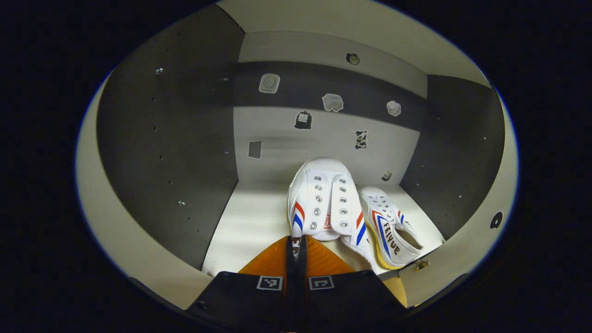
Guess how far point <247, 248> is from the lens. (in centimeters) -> Estimated at 19.4 centimeters.
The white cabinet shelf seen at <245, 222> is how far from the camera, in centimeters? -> Close to 24.7 centimeters.
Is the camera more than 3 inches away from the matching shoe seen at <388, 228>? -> yes
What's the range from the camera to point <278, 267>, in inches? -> 3.1 inches from the camera.
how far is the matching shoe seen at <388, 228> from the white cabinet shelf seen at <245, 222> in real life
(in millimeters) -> I'd say 248 millimeters.
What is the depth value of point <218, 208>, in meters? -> Approximately 0.240 meters.
